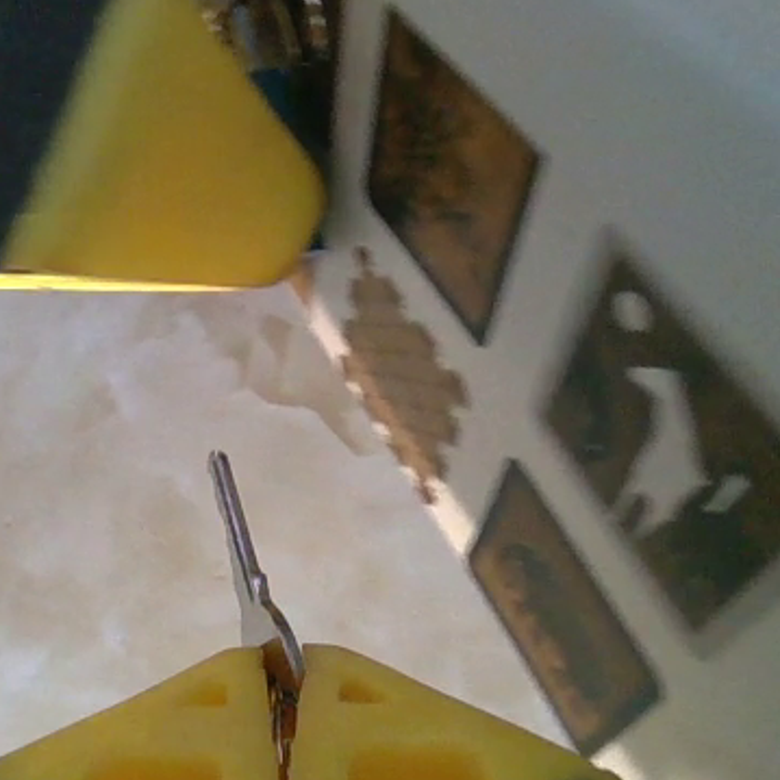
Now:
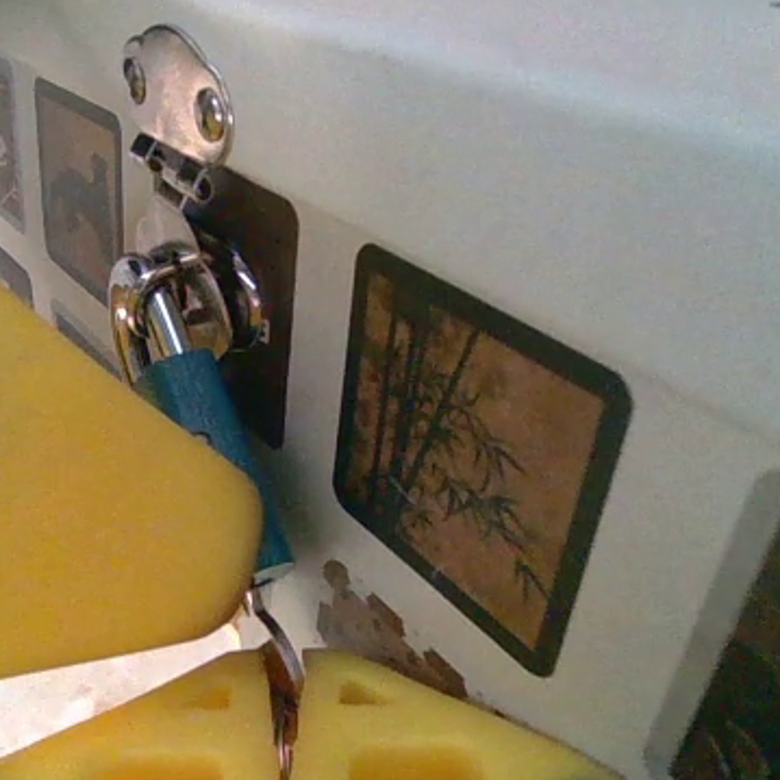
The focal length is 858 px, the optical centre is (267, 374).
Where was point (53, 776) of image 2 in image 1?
on the gripper
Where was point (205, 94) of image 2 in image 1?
out of view
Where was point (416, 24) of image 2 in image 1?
out of view
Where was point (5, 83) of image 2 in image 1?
out of view
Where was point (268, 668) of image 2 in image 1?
on the gripper
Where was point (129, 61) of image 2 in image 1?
out of view
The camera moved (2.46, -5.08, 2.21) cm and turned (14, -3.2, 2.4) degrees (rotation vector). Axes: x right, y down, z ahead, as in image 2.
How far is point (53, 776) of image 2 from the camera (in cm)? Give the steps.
Same point in image 1: it moves with the camera, so can't triangulate
Estimated depth: about 6.6 cm
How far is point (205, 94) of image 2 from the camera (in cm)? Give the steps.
Same point in image 1: out of view, so can't triangulate
Estimated depth: about 8.6 cm
